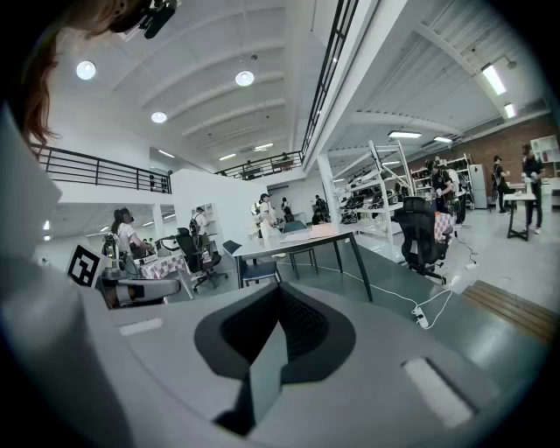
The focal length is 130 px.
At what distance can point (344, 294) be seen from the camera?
1.234 meters

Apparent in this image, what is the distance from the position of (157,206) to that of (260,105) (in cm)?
622.7

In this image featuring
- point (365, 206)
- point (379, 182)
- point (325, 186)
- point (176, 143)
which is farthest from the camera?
point (176, 143)

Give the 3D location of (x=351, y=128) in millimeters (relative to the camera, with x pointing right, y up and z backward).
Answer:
(1720, 2222, -2603)

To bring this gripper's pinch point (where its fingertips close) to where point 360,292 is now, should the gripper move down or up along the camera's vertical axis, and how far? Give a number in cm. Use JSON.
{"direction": "down", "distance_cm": 72.1}

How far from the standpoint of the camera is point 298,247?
3.551ft

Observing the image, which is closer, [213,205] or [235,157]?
[213,205]

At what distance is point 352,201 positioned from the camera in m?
2.615

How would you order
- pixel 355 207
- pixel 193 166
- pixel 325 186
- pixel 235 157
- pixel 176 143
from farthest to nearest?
1. pixel 235 157
2. pixel 193 166
3. pixel 176 143
4. pixel 325 186
5. pixel 355 207

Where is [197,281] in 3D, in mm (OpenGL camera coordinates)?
(-1713, -1273, -2331)

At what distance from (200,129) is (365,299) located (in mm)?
8590

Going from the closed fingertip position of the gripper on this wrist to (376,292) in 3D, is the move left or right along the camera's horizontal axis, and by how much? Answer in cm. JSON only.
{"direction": "right", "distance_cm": 99.1}

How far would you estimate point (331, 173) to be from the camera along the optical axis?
3.443 metres

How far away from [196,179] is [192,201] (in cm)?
88.4

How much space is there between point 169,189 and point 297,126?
6.818m

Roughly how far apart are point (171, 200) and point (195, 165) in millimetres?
3735

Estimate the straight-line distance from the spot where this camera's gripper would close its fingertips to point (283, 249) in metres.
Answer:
0.979

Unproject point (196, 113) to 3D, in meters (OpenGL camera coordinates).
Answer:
(-3.781, 4.812, -4.404)

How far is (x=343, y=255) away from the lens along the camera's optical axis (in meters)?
2.293

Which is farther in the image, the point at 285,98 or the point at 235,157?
the point at 235,157

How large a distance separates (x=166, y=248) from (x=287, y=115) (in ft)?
25.860

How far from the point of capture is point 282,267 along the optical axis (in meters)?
2.486

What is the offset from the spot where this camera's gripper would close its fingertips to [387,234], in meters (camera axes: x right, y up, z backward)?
(1.553, -0.166, -1.498)

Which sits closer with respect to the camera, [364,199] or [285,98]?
[364,199]

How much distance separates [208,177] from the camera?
4586 millimetres

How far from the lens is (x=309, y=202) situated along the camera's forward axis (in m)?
6.317

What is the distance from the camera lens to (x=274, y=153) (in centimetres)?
848.4
